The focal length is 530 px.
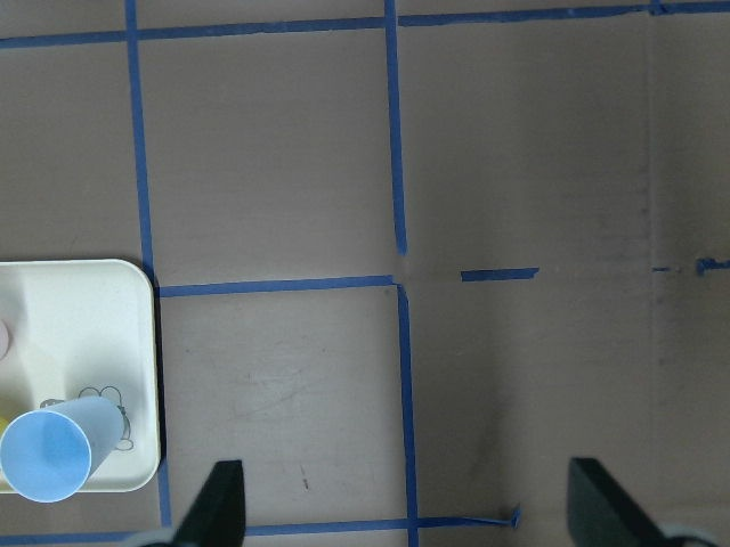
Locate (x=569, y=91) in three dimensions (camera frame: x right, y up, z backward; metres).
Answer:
(0.187, 0.170, -0.493)

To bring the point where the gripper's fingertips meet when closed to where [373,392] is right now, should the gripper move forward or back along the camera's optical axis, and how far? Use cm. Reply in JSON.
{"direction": "forward", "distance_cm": 34.9}

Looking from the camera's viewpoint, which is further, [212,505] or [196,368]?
[196,368]

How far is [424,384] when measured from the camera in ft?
1.668

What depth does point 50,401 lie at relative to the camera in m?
0.506

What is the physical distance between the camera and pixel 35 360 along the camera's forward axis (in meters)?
0.504

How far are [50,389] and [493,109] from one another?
0.499 m

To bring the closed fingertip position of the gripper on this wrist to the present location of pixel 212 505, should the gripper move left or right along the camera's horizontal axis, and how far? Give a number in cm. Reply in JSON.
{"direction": "left", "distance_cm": 4.7}

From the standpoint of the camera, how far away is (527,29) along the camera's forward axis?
49.0 cm

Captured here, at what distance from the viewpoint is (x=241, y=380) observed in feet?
1.668

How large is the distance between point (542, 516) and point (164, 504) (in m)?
0.370

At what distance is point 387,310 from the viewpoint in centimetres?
50.5

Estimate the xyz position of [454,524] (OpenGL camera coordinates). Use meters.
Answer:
(0.083, -0.247, -0.516)

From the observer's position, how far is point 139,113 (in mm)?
494

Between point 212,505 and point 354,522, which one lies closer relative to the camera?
point 212,505

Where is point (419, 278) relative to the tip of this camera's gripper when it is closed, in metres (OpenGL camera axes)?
(0.035, 0.053, -0.342)

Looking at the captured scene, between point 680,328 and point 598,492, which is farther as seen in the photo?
point 680,328

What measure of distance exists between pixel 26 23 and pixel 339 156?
31.7cm

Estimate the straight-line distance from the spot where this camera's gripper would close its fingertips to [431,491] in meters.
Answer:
0.390

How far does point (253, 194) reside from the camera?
1.636 feet

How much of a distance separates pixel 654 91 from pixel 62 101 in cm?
55.6

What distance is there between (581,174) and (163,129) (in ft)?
1.296

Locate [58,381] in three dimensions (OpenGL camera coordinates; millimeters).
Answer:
(-299, -104, -505)

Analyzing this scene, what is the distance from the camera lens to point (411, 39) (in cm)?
49.0

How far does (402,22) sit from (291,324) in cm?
30.2
